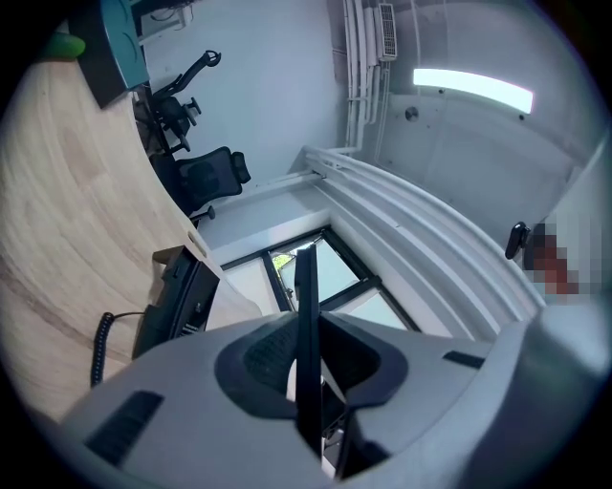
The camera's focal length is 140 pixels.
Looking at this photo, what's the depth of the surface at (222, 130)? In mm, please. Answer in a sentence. From the viewpoint of this photo, the surface at (222, 130) is 1403 mm away.
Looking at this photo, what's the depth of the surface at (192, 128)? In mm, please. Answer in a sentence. From the viewpoint of this photo, the surface at (192, 128) is 1218 mm away.
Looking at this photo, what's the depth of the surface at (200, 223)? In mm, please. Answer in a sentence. From the viewpoint of this photo, the surface at (200, 223) is 1659 mm away.
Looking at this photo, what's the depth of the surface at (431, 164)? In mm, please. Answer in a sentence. From the viewpoint of this photo, the surface at (431, 164) is 1419 mm away.
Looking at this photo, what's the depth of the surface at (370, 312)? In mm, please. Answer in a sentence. From the viewpoint of this photo, the surface at (370, 312) is 1117 mm away.
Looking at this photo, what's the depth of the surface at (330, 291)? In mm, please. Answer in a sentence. From the viewpoint of this photo, the surface at (330, 291) is 1412 mm away.
